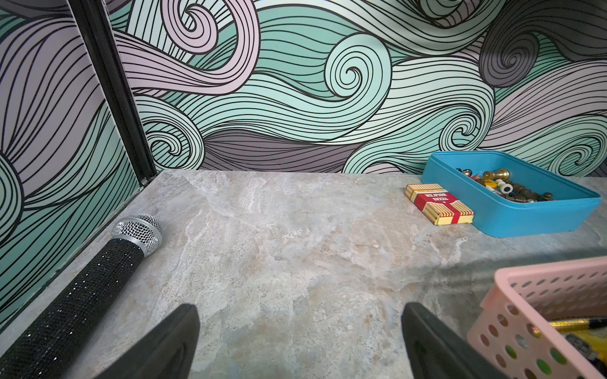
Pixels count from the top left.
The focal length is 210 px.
The basket at (534, 294) appears at a camera distance of 18.9 centimeters.
The microphone at (72, 322) appears at a camera distance of 17.3 centimeters.
Relative to the gripper, the microphone at (72, 322) is on the left.
The lateral offset of the basket at (534, 294) from the gripper fingertips is 21.0 centimeters to the right.
